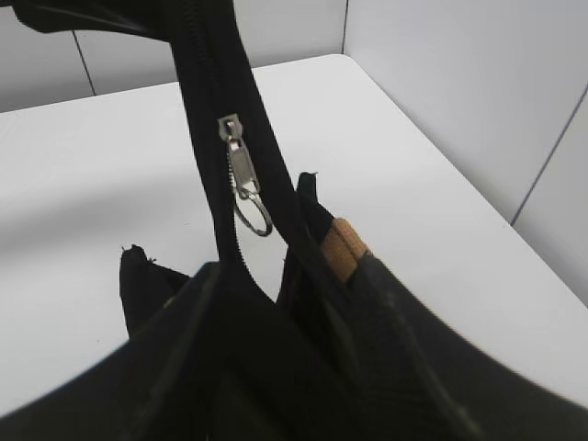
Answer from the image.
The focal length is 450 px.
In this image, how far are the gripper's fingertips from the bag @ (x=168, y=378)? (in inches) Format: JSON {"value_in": 2.2}
